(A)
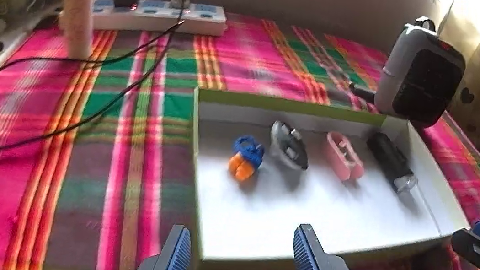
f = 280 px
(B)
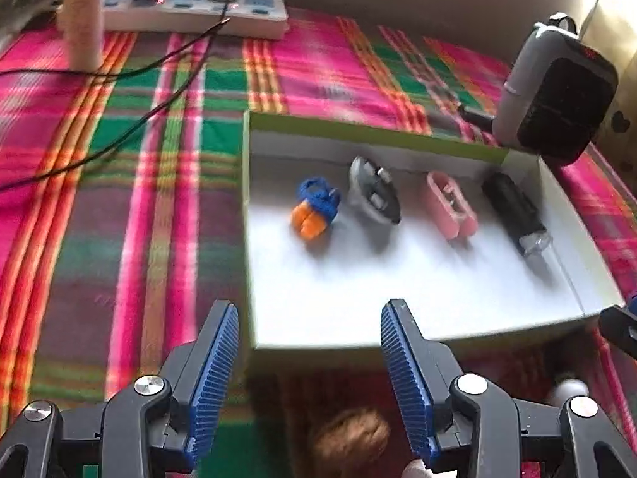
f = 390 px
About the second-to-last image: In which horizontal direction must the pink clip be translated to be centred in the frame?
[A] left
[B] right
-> A
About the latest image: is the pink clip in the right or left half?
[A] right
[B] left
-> A
